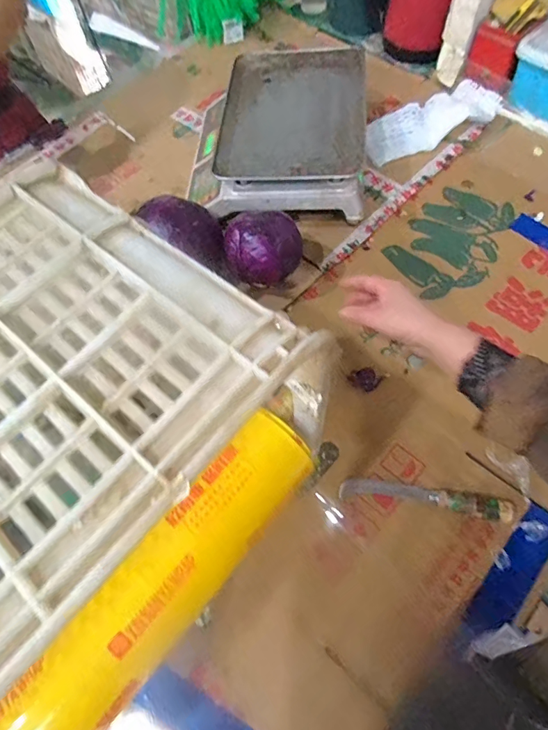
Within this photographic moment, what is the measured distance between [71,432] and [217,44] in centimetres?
111.9

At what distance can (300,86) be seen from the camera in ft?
2.611

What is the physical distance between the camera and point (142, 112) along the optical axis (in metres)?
0.967

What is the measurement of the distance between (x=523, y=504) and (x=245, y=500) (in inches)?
14.53

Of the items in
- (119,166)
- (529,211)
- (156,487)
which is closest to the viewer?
(156,487)

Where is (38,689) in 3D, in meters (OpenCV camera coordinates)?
(-0.190, 0.261, 0.350)

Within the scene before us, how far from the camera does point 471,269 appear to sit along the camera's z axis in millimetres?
727

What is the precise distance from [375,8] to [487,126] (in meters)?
0.370

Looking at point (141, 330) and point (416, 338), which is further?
point (416, 338)

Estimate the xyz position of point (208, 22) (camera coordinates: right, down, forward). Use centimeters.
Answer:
(-15.2, -80.3, 101.8)

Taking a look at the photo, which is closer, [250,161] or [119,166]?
[250,161]

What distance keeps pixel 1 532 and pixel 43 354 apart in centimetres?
11.1

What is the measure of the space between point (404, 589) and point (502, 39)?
3.171 ft

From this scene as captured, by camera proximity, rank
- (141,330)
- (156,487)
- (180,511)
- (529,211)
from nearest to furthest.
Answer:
(156,487) < (141,330) < (180,511) < (529,211)

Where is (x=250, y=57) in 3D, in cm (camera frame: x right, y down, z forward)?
(-4.4, -58.1, 82.0)

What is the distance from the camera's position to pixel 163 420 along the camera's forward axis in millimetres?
259

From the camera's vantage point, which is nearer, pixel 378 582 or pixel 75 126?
pixel 378 582

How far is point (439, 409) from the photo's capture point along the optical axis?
2.021 feet

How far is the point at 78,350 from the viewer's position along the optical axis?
0.291m

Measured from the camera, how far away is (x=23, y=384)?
28.2cm

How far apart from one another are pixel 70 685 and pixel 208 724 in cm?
18.7

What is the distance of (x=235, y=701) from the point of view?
0.477 meters

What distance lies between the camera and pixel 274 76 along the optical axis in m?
0.807
